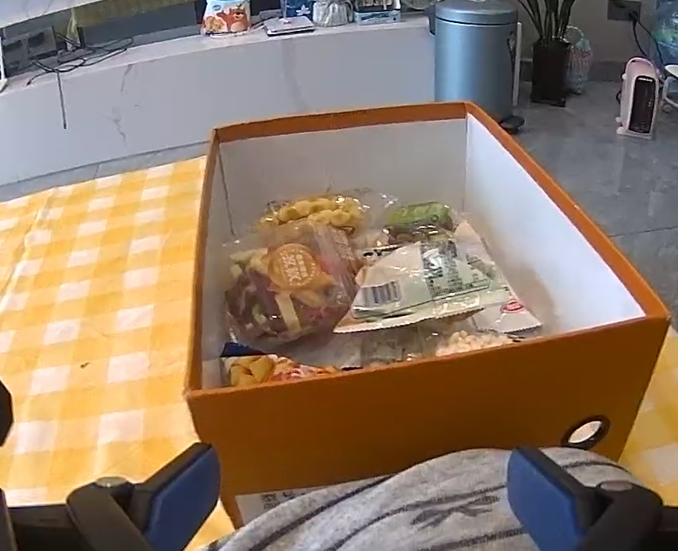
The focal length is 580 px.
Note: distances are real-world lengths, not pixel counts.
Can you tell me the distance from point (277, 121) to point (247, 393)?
27.9cm

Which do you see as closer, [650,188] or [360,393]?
[360,393]

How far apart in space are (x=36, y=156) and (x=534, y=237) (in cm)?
169.7

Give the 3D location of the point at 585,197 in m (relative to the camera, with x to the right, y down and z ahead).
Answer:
(0.591, -0.195, 1.350)

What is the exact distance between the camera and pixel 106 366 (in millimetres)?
389

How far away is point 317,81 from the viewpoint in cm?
171.2

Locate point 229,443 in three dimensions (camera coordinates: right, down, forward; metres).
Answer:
(-0.043, 0.065, 0.225)

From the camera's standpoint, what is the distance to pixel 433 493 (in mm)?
174

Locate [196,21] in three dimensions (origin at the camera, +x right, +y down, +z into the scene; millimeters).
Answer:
(-460, -821, 1764)

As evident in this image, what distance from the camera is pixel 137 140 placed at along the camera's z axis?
169.9 centimetres

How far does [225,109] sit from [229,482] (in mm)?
1605

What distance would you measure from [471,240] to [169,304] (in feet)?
0.799

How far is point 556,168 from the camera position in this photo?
148.4 centimetres

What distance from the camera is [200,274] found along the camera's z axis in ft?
0.928

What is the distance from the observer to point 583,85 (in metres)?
1.979

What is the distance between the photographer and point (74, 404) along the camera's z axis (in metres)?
0.360

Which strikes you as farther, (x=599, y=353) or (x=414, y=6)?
(x=414, y=6)

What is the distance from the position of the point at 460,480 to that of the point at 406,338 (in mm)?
181

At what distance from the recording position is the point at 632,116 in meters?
1.616

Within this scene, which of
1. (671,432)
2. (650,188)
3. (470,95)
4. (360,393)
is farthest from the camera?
(470,95)

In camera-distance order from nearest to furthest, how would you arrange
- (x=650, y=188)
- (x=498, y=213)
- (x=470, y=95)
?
(x=498, y=213) → (x=650, y=188) → (x=470, y=95)

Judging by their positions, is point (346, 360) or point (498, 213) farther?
point (498, 213)

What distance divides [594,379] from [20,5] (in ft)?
6.539
